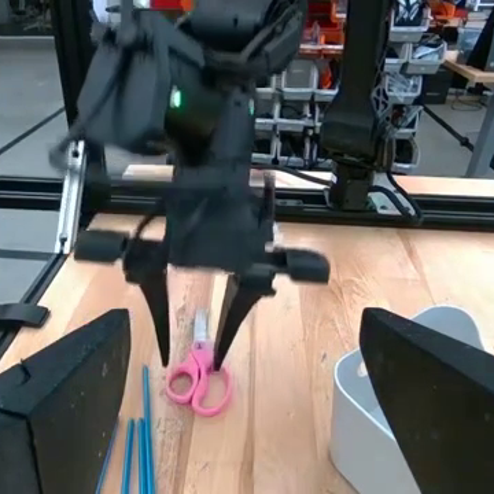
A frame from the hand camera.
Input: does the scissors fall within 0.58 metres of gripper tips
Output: yes
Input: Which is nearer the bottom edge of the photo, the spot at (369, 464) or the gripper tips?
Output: the spot at (369, 464)
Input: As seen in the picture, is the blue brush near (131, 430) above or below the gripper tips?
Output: below
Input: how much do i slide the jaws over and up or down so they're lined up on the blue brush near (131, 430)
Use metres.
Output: 0.065 to the left, then 0.192 down
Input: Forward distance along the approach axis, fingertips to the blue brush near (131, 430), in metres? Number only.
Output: 0.173
